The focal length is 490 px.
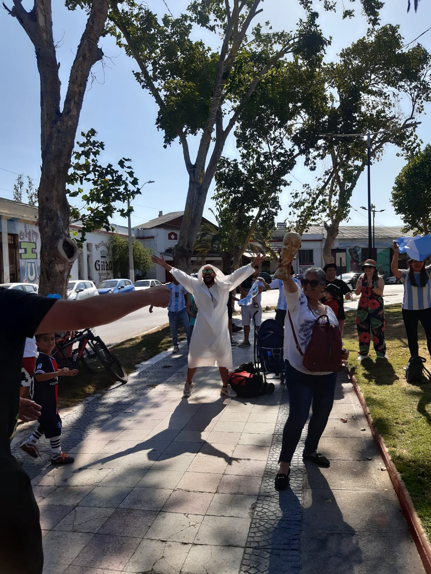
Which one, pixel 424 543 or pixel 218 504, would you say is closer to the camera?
pixel 424 543

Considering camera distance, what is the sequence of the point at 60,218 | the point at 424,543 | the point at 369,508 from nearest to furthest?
the point at 424,543, the point at 369,508, the point at 60,218

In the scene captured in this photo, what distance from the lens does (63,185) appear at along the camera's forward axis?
7.96m

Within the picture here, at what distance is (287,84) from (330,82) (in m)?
3.28

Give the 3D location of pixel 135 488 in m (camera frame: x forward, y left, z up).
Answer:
(4.09, 0.67, -1.70)

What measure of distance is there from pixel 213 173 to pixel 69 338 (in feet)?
27.1

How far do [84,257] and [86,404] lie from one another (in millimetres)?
31751

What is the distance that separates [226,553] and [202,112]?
40.7 ft

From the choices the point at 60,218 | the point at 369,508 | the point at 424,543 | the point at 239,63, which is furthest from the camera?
the point at 239,63

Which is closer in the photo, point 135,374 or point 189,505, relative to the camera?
point 189,505

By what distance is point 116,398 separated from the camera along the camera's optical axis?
7227 millimetres

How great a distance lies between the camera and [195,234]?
46.7 feet

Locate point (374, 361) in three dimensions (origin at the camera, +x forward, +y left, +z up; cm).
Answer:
(825, -269, -126)

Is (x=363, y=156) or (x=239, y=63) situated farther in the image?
(x=363, y=156)

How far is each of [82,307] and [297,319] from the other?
2471 millimetres

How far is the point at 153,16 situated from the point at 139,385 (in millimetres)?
10602

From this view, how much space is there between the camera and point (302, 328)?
393cm

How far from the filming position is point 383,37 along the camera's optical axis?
20.6 metres

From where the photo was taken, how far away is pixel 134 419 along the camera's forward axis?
615cm

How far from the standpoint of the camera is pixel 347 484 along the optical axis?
399cm

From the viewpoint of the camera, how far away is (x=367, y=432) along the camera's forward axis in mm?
5145

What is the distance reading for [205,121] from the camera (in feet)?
44.9

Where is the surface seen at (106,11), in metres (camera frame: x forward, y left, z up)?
(8.40, 1.89, 4.75)
